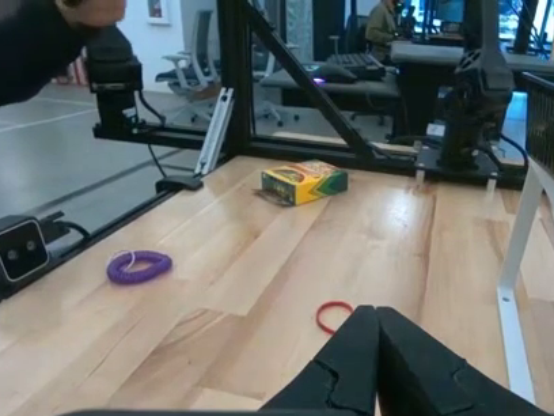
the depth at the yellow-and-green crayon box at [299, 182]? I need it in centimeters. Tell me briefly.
The distance between the lens and the yellow-and-green crayon box at [299, 182] is 57.0cm.
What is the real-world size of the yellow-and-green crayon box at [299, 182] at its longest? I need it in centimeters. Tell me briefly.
The maximum extent of the yellow-and-green crayon box at [299, 182] is roughly 11.2cm.
